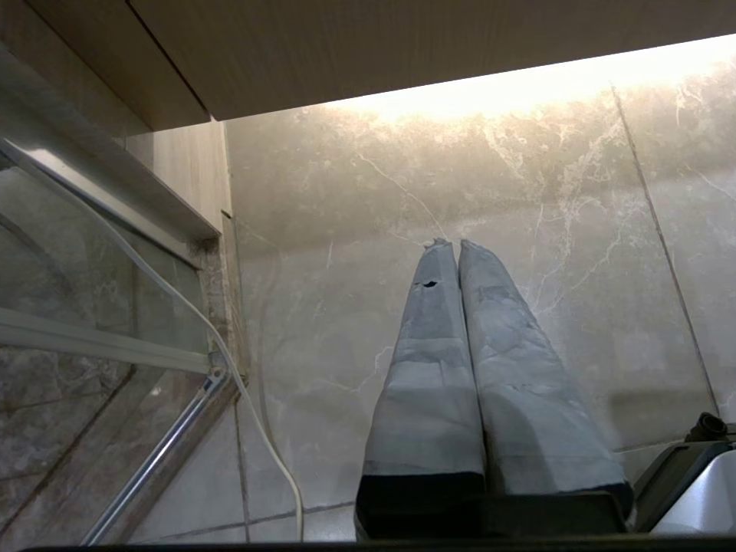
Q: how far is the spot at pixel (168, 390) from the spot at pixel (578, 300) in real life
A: 488 mm
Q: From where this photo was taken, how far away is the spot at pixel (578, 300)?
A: 593 mm
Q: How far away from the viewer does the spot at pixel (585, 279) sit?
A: 598 mm
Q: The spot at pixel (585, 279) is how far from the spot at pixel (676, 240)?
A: 132 mm
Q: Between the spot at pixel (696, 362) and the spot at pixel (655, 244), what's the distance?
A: 152 mm
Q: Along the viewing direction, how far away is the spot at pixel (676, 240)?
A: 600 mm
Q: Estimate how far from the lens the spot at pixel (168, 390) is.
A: 565 mm
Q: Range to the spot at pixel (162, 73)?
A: 401 mm
